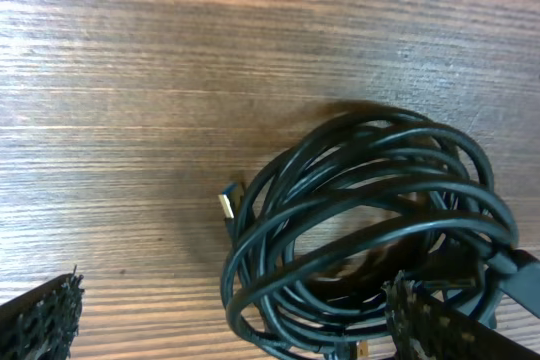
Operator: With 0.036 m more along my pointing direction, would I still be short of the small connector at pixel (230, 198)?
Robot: Yep.
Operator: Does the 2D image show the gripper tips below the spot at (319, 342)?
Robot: Nope.
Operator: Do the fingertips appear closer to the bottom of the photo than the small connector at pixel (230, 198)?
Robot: Yep.
